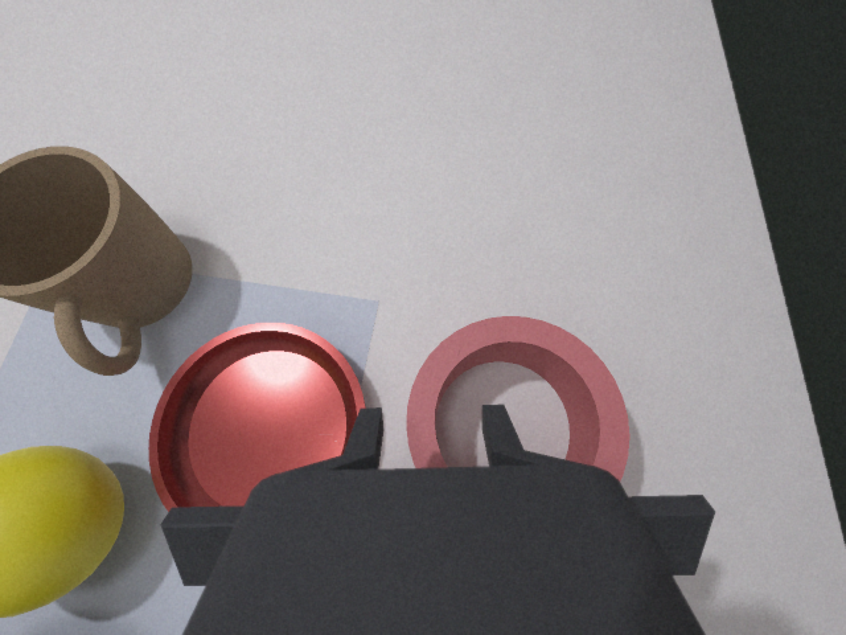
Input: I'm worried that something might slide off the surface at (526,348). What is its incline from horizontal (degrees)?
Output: 89 deg.
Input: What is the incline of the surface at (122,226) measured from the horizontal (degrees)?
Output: 89 deg.
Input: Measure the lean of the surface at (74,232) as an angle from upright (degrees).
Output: 6 deg.
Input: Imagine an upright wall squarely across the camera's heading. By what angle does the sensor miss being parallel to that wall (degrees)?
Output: 72 deg.
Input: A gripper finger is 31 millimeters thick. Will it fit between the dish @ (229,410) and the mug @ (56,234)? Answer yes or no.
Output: No.
